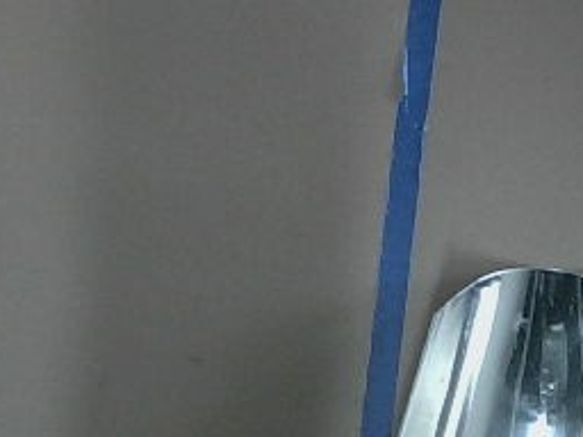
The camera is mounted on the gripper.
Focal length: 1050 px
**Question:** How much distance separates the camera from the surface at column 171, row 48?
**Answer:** 34.7 cm.

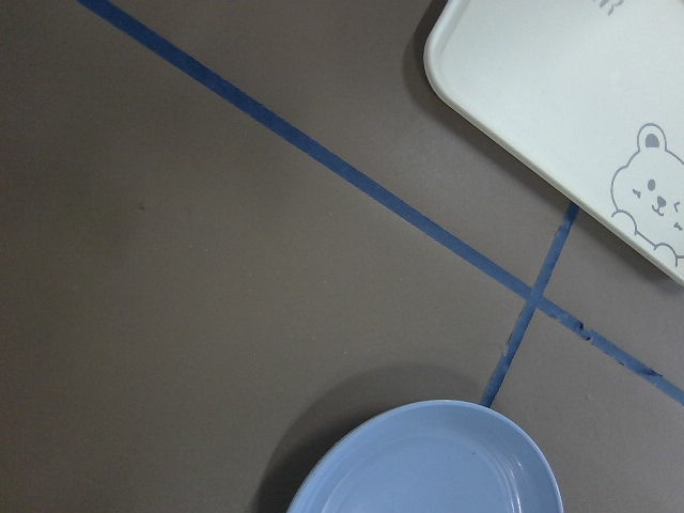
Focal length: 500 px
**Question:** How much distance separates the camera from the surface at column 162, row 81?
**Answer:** 27.7 cm.

